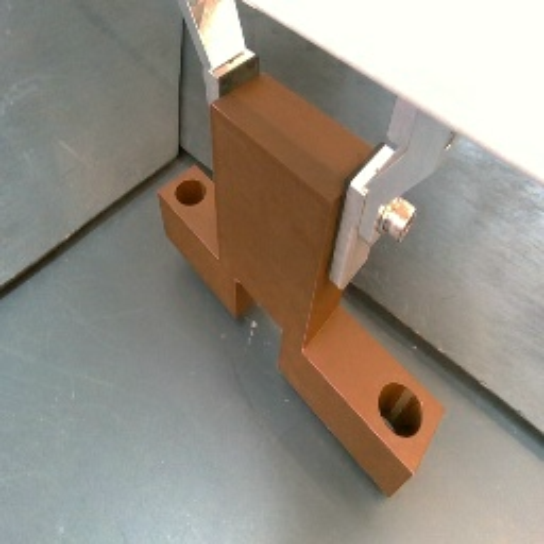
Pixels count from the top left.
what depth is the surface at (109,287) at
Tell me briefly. Roughly 22.8 centimetres from the viewpoint.
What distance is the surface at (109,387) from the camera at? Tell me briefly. Roughly 19.2 centimetres from the viewpoint.
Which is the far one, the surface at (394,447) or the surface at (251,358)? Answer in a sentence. It would be the surface at (251,358).
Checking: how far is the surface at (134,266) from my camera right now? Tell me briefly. About 23.8 centimetres.
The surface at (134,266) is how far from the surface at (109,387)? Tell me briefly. Straight line: 7.1 centimetres.
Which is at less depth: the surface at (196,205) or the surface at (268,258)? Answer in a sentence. I'd say the surface at (268,258).
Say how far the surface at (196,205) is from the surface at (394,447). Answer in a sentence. That's roughly 15.8 centimetres.
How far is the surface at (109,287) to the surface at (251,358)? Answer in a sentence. That's roughly 10.7 centimetres.
